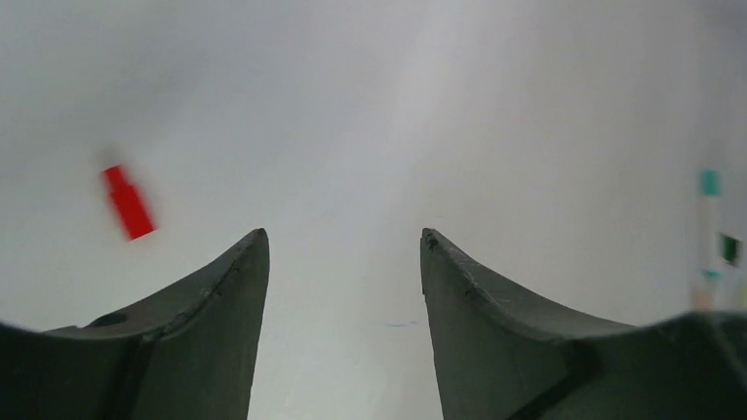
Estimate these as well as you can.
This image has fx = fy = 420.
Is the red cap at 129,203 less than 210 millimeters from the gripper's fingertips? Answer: yes
